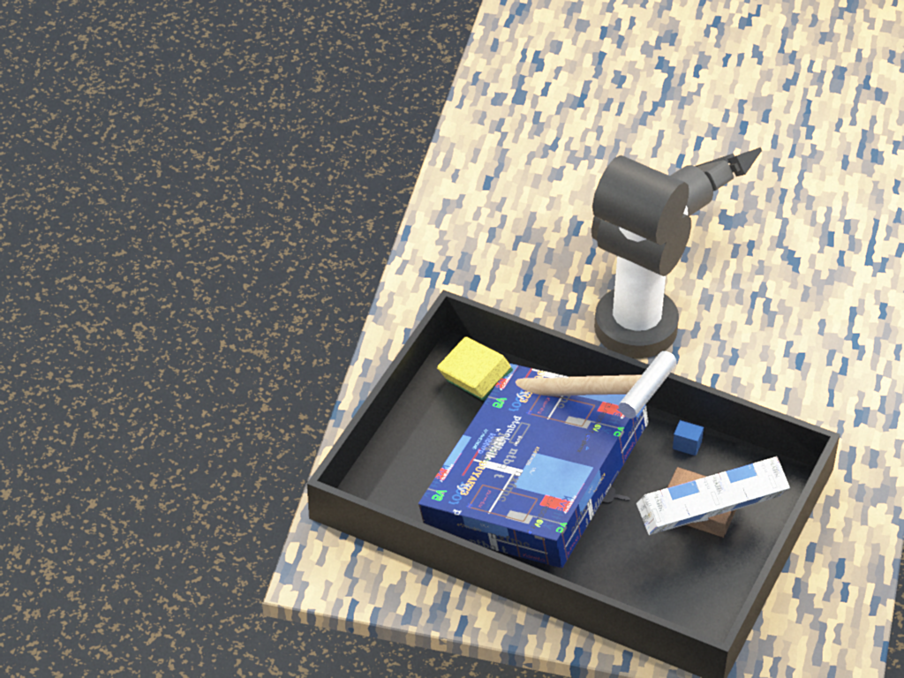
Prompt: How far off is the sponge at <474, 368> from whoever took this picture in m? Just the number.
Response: 3.32

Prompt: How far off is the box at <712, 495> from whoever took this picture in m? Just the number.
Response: 3.13

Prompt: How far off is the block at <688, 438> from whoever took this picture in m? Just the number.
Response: 3.28

